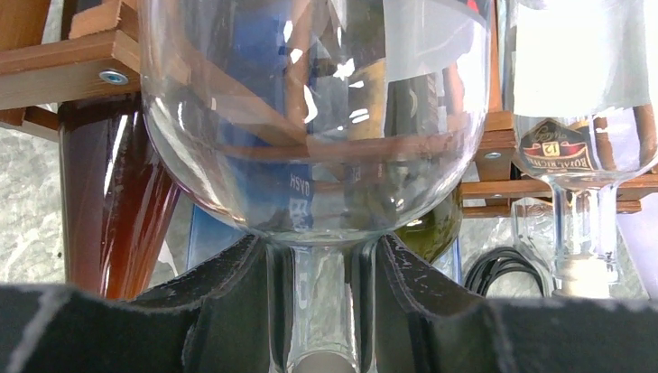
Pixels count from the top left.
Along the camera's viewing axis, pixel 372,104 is 4 inches out.
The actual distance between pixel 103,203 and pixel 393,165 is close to 6 inches.
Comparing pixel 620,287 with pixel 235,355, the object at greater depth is pixel 620,287.
